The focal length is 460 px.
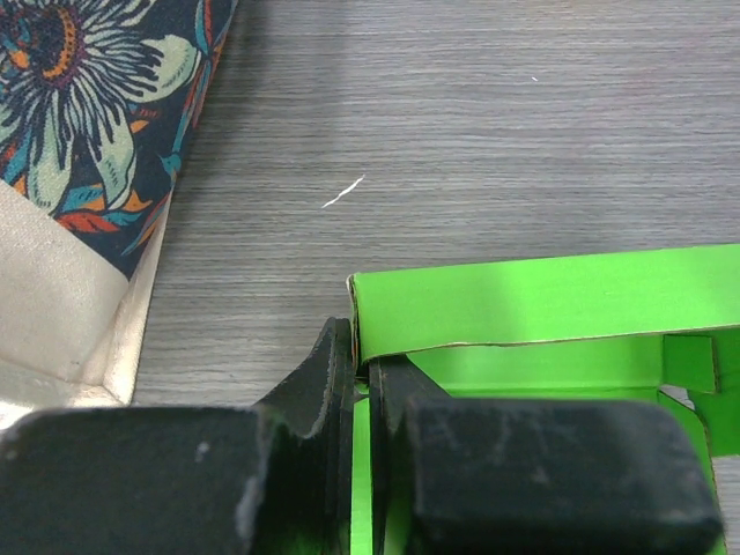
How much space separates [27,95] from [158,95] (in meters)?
0.04

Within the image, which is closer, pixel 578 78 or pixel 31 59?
pixel 31 59

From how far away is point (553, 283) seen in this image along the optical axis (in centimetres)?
10.9

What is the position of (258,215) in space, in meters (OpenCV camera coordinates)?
(-0.053, -0.030, 0.215)

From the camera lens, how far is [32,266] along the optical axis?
132 millimetres

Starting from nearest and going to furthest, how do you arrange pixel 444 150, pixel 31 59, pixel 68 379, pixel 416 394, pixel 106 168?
pixel 416 394 → pixel 31 59 → pixel 106 168 → pixel 68 379 → pixel 444 150

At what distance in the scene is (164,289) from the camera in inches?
8.21

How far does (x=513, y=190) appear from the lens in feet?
0.70

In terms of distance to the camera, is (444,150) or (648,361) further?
(444,150)

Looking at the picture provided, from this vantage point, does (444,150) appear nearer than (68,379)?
No

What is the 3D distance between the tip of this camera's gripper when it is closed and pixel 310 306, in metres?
0.06

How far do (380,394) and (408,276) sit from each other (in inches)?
1.36

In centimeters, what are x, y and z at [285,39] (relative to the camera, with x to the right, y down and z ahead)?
(-4.6, -12.7, 23.9)

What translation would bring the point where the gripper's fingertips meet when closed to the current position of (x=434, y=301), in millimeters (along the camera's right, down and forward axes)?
(18, -13, -40)

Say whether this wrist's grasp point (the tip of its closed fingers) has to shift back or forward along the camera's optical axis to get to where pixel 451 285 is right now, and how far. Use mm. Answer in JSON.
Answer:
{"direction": "back", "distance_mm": 39}

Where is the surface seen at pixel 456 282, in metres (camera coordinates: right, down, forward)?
(0.021, 0.001, 0.110)

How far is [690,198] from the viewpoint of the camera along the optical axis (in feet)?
0.69

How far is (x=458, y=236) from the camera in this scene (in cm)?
20.9

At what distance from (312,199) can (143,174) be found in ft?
0.26

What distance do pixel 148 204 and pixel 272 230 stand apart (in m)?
0.06

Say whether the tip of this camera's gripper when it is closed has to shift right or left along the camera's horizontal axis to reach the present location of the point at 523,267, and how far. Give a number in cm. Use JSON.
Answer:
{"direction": "right", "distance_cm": 4.1}

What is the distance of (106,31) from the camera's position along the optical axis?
0.12 metres

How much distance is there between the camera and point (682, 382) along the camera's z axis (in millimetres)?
169

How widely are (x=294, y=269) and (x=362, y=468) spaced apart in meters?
0.09

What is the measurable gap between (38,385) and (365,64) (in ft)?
0.66

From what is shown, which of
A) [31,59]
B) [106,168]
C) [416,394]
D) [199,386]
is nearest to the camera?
[416,394]

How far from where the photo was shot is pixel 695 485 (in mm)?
31
